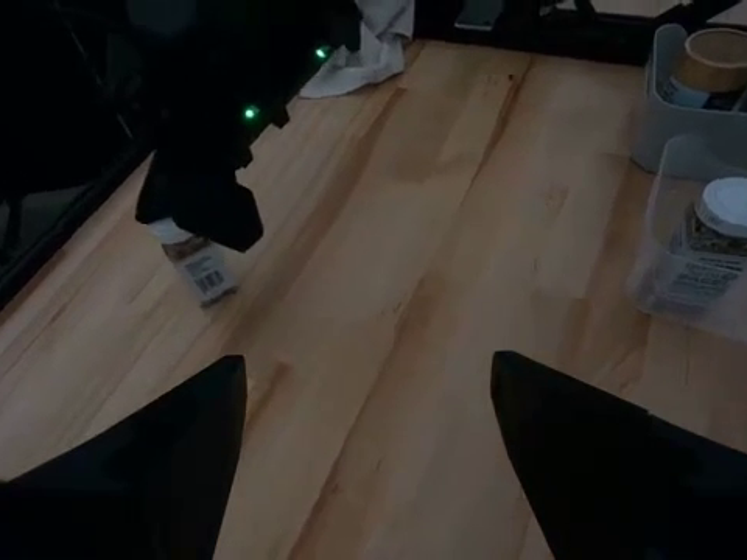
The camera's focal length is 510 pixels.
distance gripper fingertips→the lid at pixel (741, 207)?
35.6 cm
